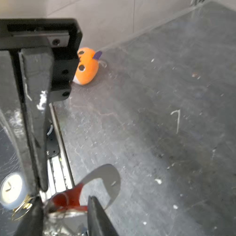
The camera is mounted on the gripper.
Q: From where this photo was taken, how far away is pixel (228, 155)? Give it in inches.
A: approx. 17.7 in
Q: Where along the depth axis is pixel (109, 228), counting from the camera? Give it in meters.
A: approx. 0.071 m
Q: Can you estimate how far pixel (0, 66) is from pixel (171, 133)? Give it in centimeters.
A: approx. 45.3 cm
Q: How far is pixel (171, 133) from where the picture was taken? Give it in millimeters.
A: approx. 476 mm
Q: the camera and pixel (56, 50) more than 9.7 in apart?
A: no
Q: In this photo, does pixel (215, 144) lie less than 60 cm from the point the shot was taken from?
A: yes
